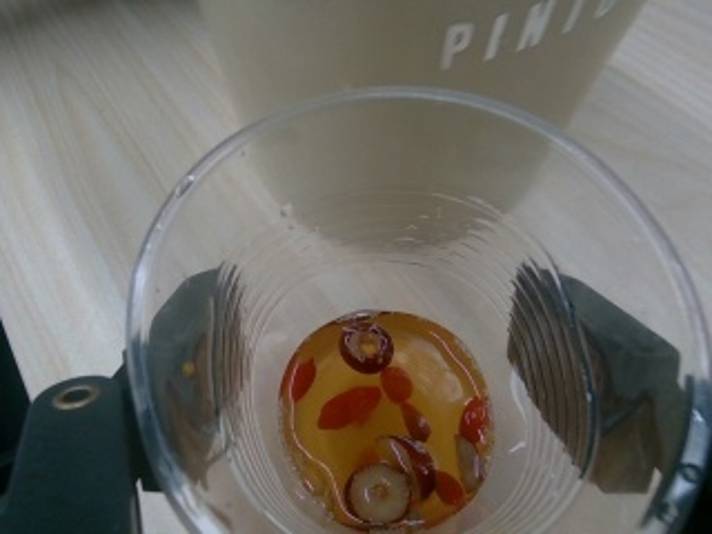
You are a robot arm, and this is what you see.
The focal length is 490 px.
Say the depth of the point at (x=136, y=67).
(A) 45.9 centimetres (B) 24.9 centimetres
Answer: (B) 24.9 centimetres
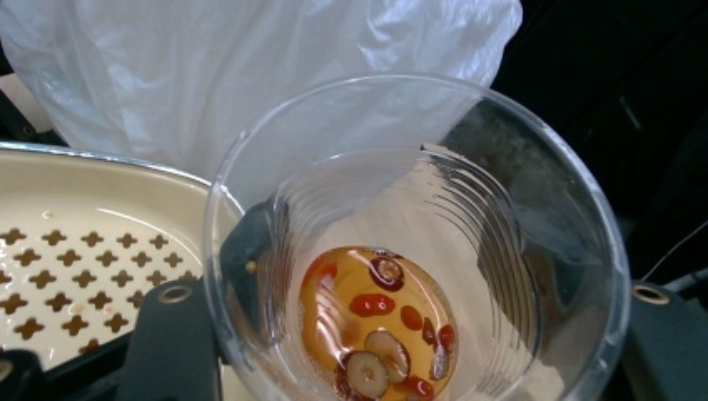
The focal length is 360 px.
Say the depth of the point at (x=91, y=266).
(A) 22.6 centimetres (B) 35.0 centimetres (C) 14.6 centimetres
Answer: (C) 14.6 centimetres
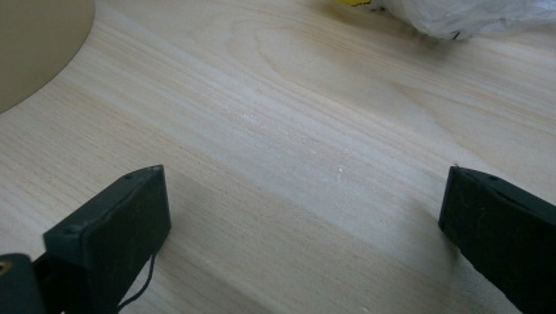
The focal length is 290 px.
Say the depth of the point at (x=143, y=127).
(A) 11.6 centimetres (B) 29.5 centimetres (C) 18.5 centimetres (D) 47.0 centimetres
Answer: (A) 11.6 centimetres
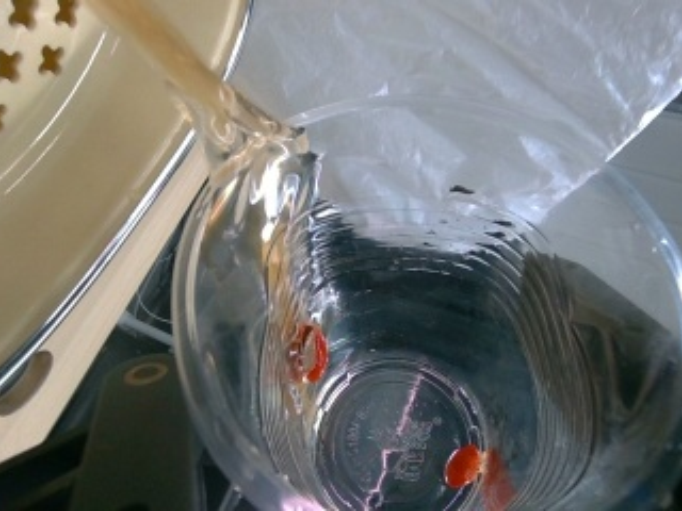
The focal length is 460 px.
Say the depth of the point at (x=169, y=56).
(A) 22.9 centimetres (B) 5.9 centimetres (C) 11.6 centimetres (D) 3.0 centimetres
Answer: (C) 11.6 centimetres
